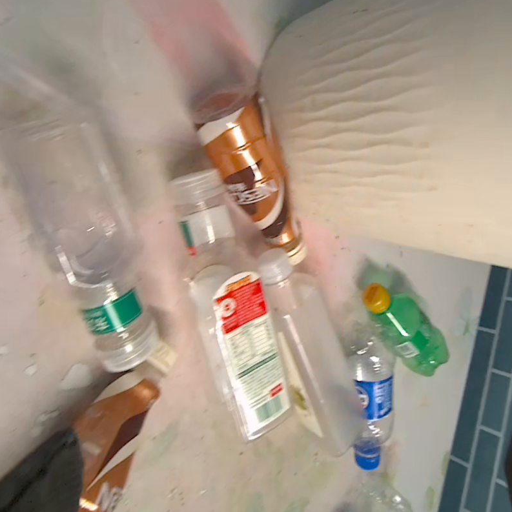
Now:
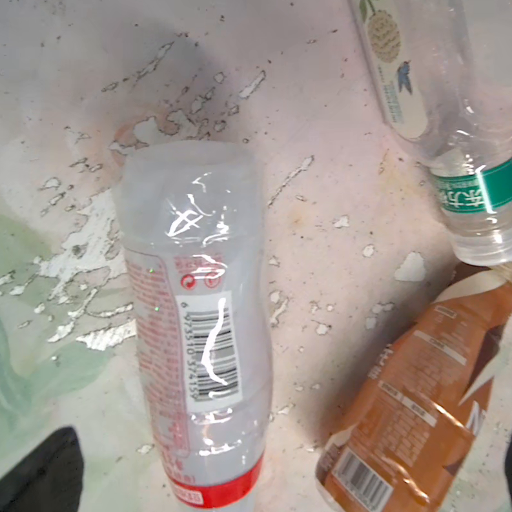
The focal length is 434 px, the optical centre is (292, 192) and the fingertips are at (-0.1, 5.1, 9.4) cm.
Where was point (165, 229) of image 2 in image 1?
out of view
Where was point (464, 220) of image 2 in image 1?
[101, 339]
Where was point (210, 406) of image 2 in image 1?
out of view
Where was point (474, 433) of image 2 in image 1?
[106, 510]
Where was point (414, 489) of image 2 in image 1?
out of view
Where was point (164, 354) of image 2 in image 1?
out of view
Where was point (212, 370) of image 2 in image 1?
out of view
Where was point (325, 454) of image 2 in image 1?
out of view
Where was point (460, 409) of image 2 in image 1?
[90, 492]
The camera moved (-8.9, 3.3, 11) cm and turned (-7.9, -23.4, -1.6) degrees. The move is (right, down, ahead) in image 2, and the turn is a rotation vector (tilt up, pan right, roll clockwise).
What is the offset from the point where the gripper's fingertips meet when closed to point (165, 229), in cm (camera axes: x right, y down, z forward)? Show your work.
In image 1: out of view, so can't triangulate
Depth by eye ≈ 15.1 cm
Right of the camera = (x - centre x) · depth / focal length = (165 - 292) · 15.1 / 434 = -4.4 cm
Down from the camera = (y - centre y) · depth / focal length = (229 - 192) · 15.1 / 434 = 1.3 cm
From the fingertips = (right, down, depth) - fingertips = (-4.4, 1.3, 15.1) - (-0.1, 5.1, 9.4) = (-4.3, -3.8, 5.7) cm
Between the fingers? no
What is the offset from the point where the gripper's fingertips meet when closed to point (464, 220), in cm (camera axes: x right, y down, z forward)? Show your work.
In image 1: (101, 339)
Lens distortion: small
Without the rotation = (101, 339) rotated by (7.9, 23.4, 1.6) degrees = (290, 262)
Disparity in x = 290 - 464 = -174 px
Pixels from centre = 290 - 292 = -2 px
Depth = (focal length · move right - pixels from centre · move ahead) / disparity = (434 · (-8.9) - (-2) · 11) / (-174) = (-3862.6 - (-22)) / (-174) = -3840.6 / (-174) = 22.1 cm
Right of the camera = (x - centre x) · depth / focal length = (464 - 292) · 22.1 / 434 = 8.8 cm
Down from the camera = (y - centre y) · depth / focal length = (220 - 192) · 22.1 / 434 = 1.4 cm
From the fingertips = (right, down, depth) - fingertips = (8.8, 1.4, 22.1) - (-0.1, 5.1, 9.4) = (8.9, -3.7, 12.7) cm
Between the fingers? no
